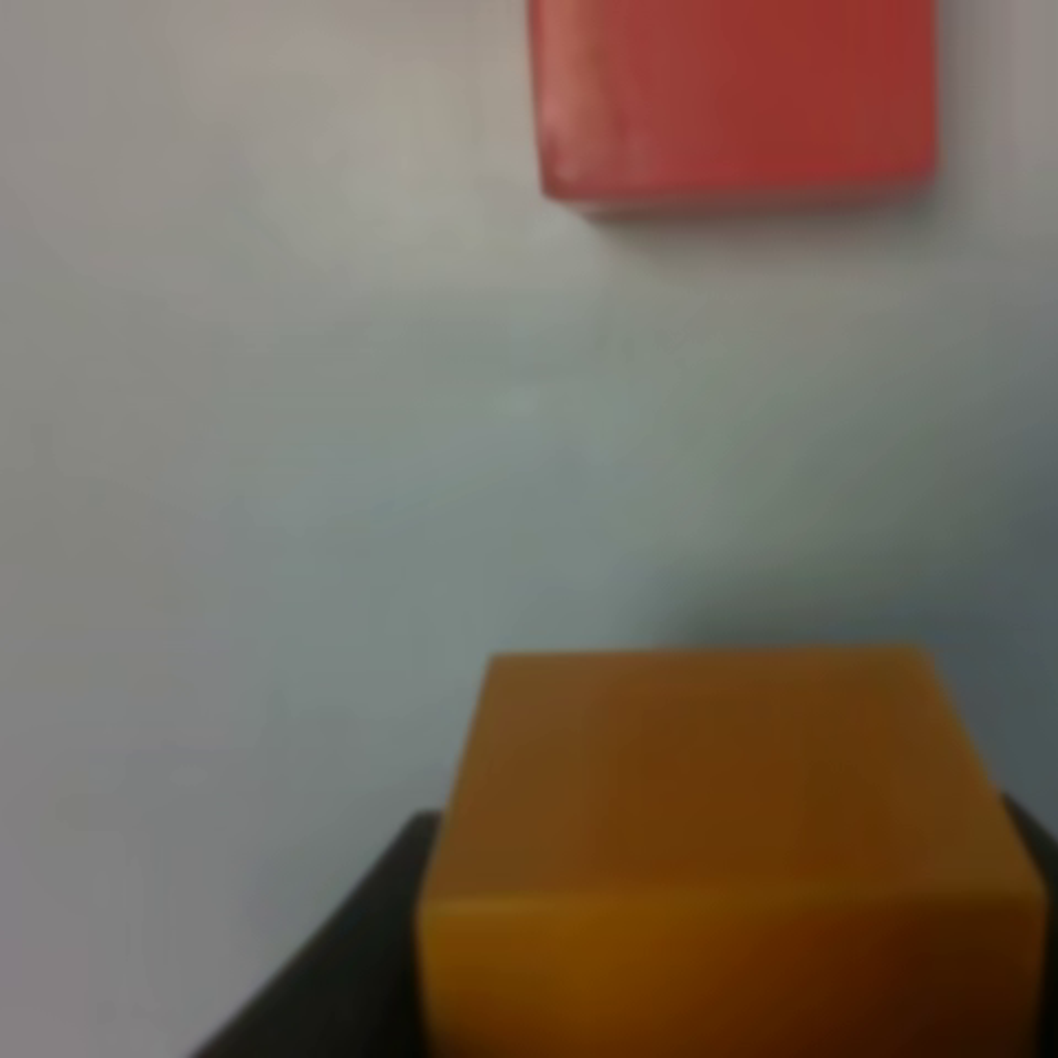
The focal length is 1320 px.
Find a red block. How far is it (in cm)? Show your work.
Position in the image: (730, 100)
Edge pixels: (534, 109), (937, 109)
Size in pixels = 937 - 534 = 403 px
True size ≈ 4.0 cm
Depth = focal length * true size / size in pixels = 1320 * 4.0 / 403 = 13.1 cm
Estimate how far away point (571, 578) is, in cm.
18.2
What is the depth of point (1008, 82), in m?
0.170
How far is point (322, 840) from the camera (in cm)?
19.0
